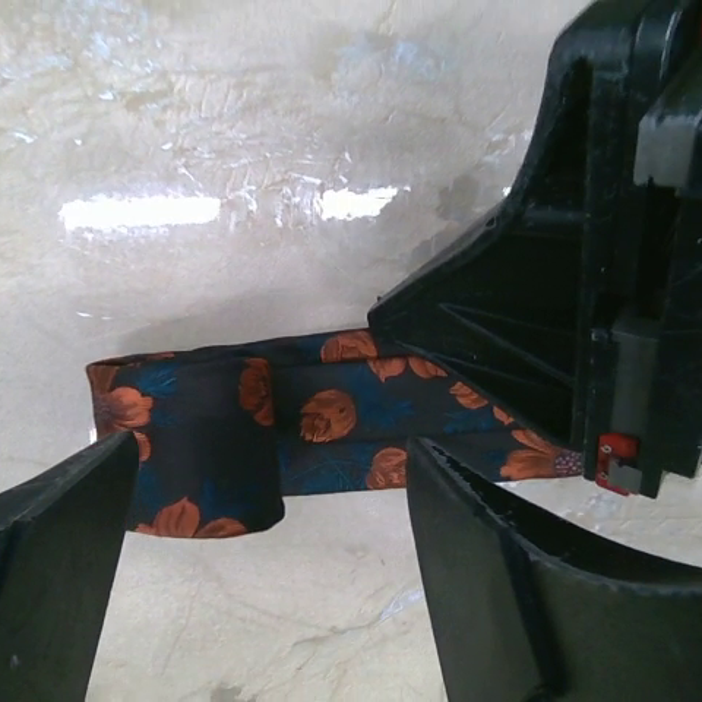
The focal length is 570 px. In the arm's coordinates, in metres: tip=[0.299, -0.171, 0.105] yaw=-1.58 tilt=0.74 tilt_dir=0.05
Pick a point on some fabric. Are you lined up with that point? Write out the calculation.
Fabric: at (240, 427)
Going straight down, the gripper lands at: (280, 413)
Gap right in the picture ~ -0.012 m
Gap up in the picture ~ -0.002 m
Picture right, in the arm's axes = (cos(yaw), sin(yaw)) = (cos(-1.58), sin(-1.58)) = (-0.009, -1.000)
Picture up, in the arm's axes = (-sin(yaw), cos(yaw)) = (1.000, -0.009)
Move = gap right * picture right + gap up * picture up = -0.012 * (-0.009, -1.000) + (-0.002) * (1.000, -0.009) = (-0.002, 0.012) m
New position = tip + move = (0.299, -0.171) + (-0.002, 0.012) = (0.297, -0.159) m
Length of the move = sqrt((-0.002)**2 + 0.012**2) = 0.012 m
Lined up (within 0.02 m)? 0.012 < 0.02, so yes
